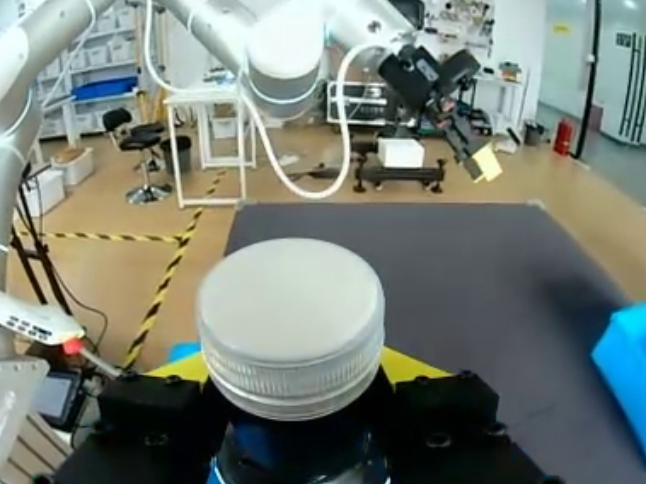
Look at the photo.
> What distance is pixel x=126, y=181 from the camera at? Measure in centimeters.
around 254 cm
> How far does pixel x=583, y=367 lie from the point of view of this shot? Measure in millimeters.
around 358 mm
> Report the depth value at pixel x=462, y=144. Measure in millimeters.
around 365 mm
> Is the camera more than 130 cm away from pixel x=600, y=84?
yes
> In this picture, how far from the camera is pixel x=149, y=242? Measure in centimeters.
around 188 cm
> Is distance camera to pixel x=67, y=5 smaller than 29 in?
yes
